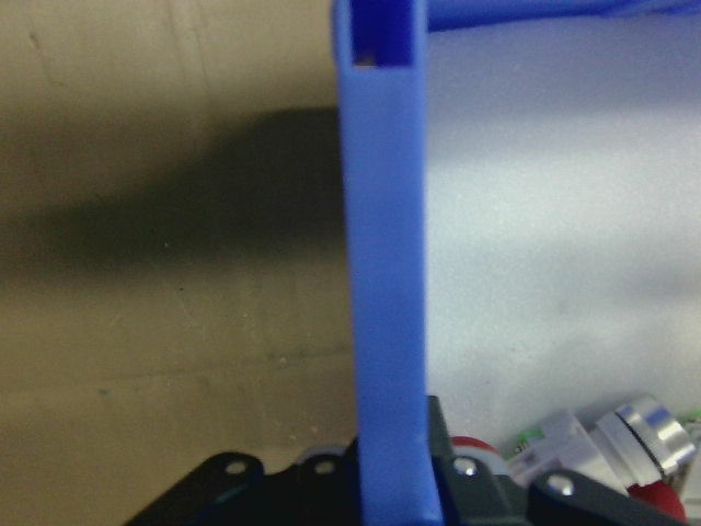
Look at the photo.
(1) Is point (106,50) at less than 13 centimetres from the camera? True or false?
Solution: False
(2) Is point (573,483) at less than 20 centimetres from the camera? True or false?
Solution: True
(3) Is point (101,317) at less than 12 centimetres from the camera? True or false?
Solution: False
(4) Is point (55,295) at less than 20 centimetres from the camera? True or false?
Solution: False
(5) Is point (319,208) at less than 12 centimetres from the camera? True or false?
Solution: False
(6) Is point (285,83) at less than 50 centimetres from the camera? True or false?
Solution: True
